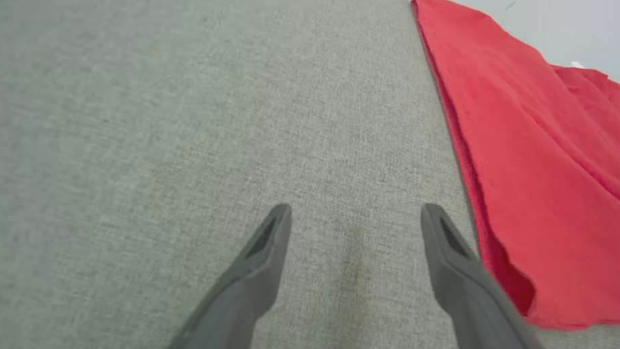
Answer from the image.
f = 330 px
Estimate how far from the lens the spot at column 319, row 135 is. Use cm. Say it as you would aloud. Answer: sixteen centimetres
Give me the range from the camera to the spot at column 166, row 176. Use cm. Say it as you would aloud. Answer: thirteen centimetres
What distance separates the spot at column 498, row 155 from the camera in cm? Say it as you would aloud. Answer: eighteen centimetres
Could you tell me how far apart the spot at column 432, row 312 and the spot at column 498, row 155 really are in cm? Say it as you would aloud. Answer: eleven centimetres
If I'm looking through this camera, how far away is the spot at column 432, row 312 in cm? Say it as you would aloud. Answer: thirteen centimetres
Between the spot at column 166, row 176 and the spot at column 496, row 159, how far is it in cm? Say it as you would aloud. Answer: seventeen centimetres
Can you tell how far the spot at column 496, row 159 is from the camera in cm? Say it as you would aloud. Answer: eighteen centimetres
Order the spot at column 441, row 113 and the spot at column 289, row 188 by distance to the camera: which is closest? Answer: the spot at column 289, row 188
